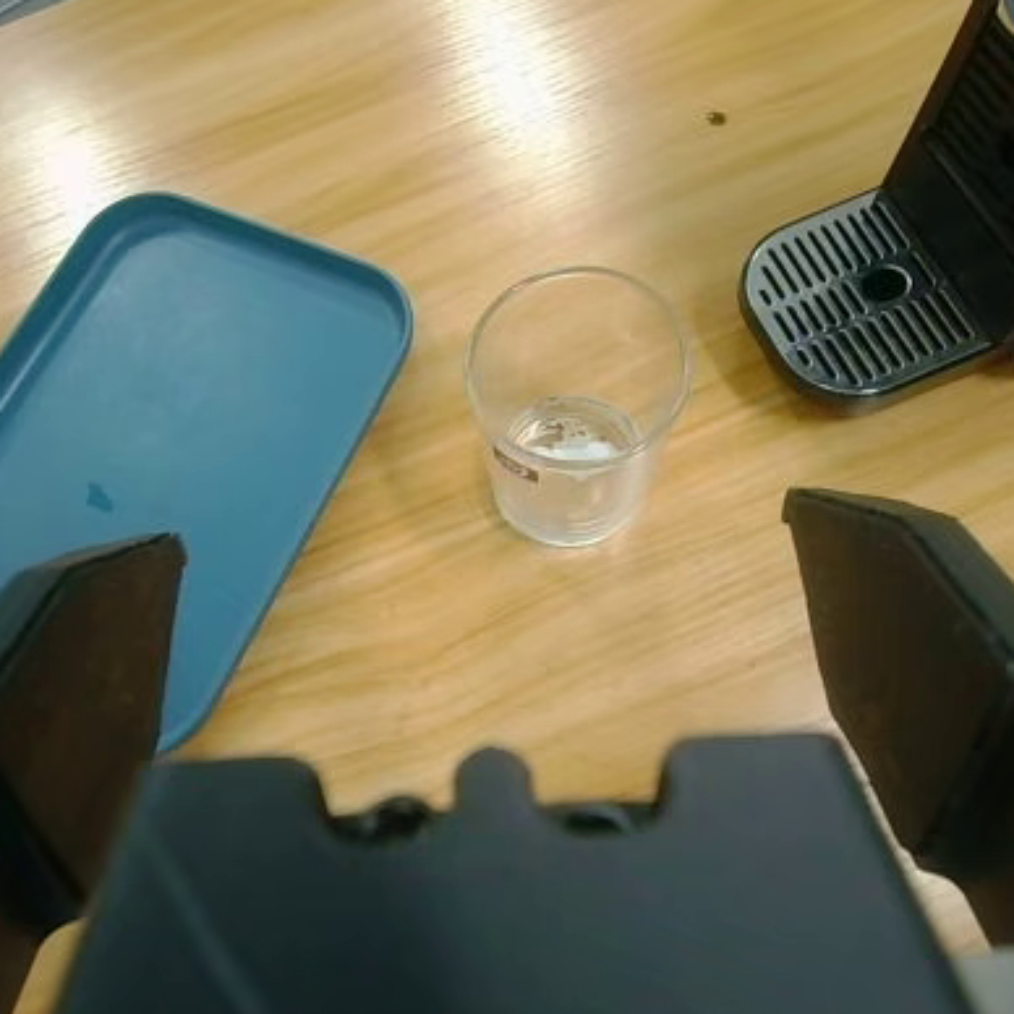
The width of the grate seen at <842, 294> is 2.8 in.
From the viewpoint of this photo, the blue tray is 13.7 in away.
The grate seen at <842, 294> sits 12.2 in from the camera.
